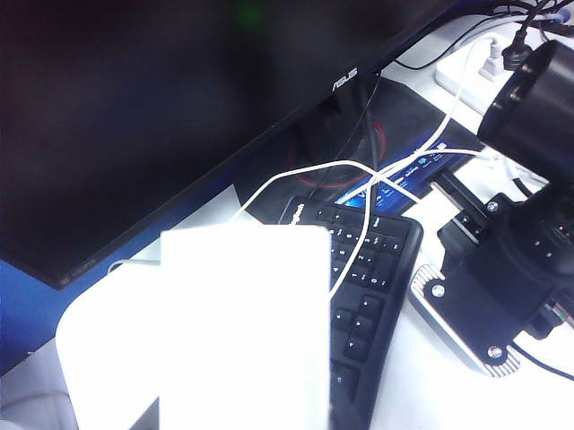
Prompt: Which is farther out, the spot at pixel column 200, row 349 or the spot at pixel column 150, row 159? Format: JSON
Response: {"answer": "spot at pixel column 150, row 159"}

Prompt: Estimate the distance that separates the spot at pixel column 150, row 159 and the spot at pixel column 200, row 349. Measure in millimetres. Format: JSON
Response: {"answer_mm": 246}

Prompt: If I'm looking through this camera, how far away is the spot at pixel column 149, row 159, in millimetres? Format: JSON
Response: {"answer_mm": 312}

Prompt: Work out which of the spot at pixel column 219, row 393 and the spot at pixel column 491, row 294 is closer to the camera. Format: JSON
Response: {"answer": "spot at pixel column 219, row 393"}

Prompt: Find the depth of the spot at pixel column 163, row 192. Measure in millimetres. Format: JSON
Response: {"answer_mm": 342}

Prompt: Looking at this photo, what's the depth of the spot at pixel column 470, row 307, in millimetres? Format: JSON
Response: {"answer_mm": 247}

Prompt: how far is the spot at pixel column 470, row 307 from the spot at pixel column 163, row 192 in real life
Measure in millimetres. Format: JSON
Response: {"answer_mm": 248}

